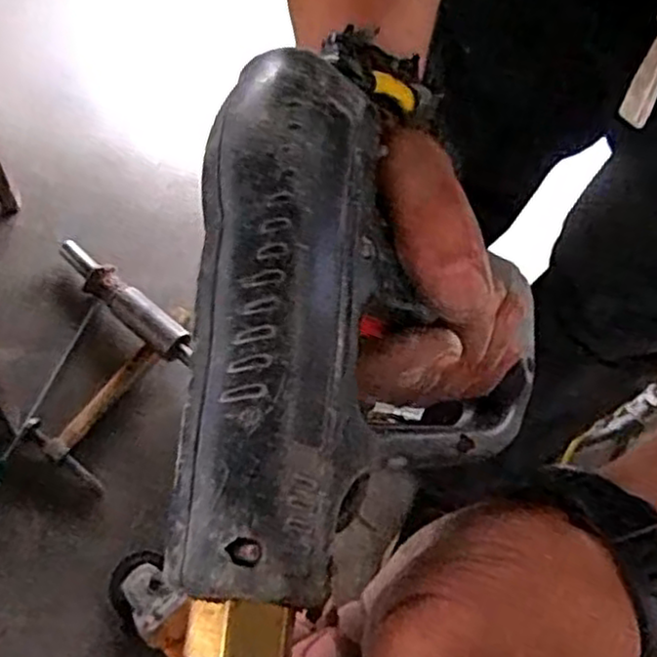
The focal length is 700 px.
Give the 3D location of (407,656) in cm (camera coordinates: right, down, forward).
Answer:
(1.9, 8.3, 18.3)

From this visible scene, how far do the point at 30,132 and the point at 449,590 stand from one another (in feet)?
3.949

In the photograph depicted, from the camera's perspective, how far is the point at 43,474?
934 mm

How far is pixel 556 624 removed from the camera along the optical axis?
0.195 m

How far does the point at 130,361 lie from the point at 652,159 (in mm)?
724

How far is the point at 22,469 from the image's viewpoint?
0.928 metres

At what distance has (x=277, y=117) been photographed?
8.12 inches

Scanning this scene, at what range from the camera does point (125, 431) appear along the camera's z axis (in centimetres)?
97.6

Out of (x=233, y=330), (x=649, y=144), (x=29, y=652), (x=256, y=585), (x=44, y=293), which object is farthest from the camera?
(x=44, y=293)

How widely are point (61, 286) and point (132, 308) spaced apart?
176 millimetres

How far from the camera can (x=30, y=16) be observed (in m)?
1.215

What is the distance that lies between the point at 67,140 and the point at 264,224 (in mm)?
1173

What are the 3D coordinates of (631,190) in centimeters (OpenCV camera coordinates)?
(23.0, -10.7, 58.8)

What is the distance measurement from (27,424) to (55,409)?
45mm

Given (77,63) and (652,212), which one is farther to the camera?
(77,63)

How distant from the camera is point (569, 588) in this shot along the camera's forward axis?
0.201 meters

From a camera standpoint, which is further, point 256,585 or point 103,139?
point 103,139

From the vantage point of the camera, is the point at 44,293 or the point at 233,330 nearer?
the point at 233,330

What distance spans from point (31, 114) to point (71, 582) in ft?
2.611

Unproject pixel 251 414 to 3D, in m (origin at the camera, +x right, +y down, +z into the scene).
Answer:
(-0.021, 0.022, 0.180)

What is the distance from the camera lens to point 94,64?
4.307 feet

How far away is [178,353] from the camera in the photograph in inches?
40.22

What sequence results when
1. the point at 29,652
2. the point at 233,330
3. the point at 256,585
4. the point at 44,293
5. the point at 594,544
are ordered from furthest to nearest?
the point at 44,293
the point at 29,652
the point at 594,544
the point at 233,330
the point at 256,585
